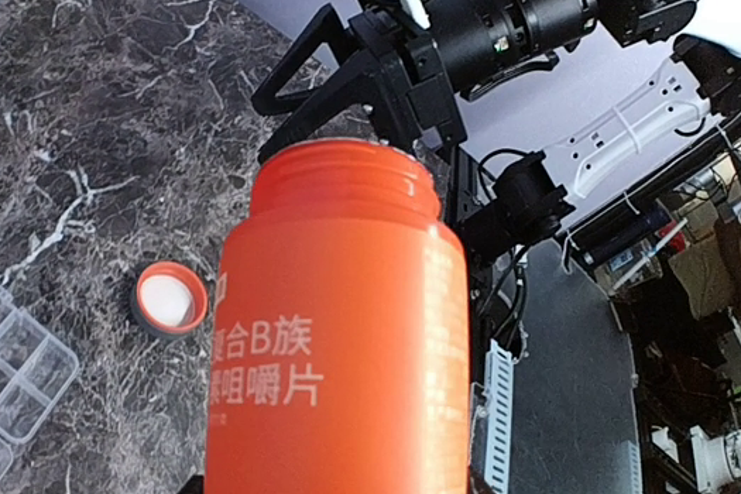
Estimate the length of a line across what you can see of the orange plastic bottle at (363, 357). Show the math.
True span ≈ 4.4 cm
Endpoints: (213, 357), (467, 357)
Span in pixels = 467 - 213 = 254 px
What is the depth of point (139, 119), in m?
0.39
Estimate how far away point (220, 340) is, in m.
0.08
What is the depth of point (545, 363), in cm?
56.8
